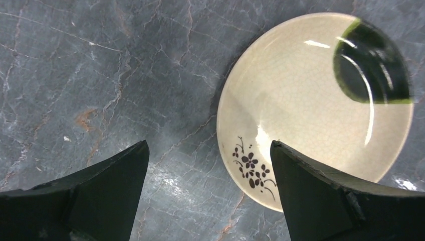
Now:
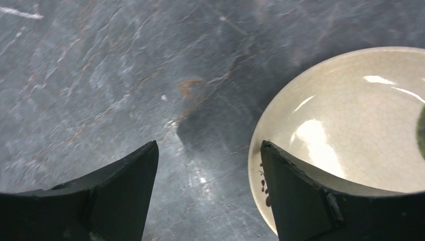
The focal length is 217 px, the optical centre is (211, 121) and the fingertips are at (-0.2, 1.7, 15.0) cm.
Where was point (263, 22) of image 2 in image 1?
[131, 35]
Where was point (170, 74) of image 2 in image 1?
[62, 113]
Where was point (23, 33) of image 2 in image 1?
out of view
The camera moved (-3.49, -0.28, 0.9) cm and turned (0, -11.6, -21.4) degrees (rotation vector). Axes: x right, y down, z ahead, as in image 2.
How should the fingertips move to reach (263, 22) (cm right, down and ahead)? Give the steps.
Same point in image 1: (131, 35)
Lens distortion: small
Without the rotation = (131, 35) rotated by (0, 11.6, 21.4) degrees = (212, 24)
Disparity in x = 212 − 263 = -51 px
Pixels from centre = 212 − 211 = 1 px
Depth = (focal length × move right − pixels from centre × move ahead) ÷ disparity = (217 × (-3.49) − 1 × 0.9) ÷ (-51) = (-757.33 − 0.9) ÷ (-51) = -758.23 ÷ (-51) = 14.9 cm
Right of the camera = (x − centre x) × depth ÷ focal length = (263 − 211) × 14.9 ÷ 217 = 3.6 cm
Down from the camera = (y − centre y) × depth ÷ focal length = (22 − 121) × 14.9 ÷ 217 = -6.8 cm
Offset = (right, down, depth) − fingertips = (3.6, -6.8, 14.9) − (-0.2, 1.7, 15.0) = (3.8, -8.5, -0.1) cm
Between the fingers? no
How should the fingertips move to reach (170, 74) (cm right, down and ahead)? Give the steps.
Same point in image 1: (62, 113)
Lens distortion: small
Without the rotation = (62, 113) rotated by (0, 11.6, 21.4) degrees = (130, 73)
Disparity in x = 130 − 170 = -40 px
Pixels from centre = 130 − 211 = -81 px
Depth = (focal length × move right − pixels from centre × move ahead) ÷ disparity = (217 × (-3.49) − (-81) × 0.9) ÷ (-40) = (-757.33 − (-72.9)) ÷ (-40) = -684.43 ÷ (-40) = 17.1 cm
Right of the camera = (x − centre x) × depth ÷ focal length = (170 − 211) × 17.1 ÷ 217 = -3.2 cm
Down from the camera = (y − centre y) × depth ÷ focal length = (74 − 121) × 17.1 ÷ 217 = -3.7 cm
Offset = (right, down, depth) − fingertips = (-3.2, -3.7, 17.1) − (-0.2, 1.7, 15.0) = (-3.0, -5.4, 2.1) cm
Between the fingers? no
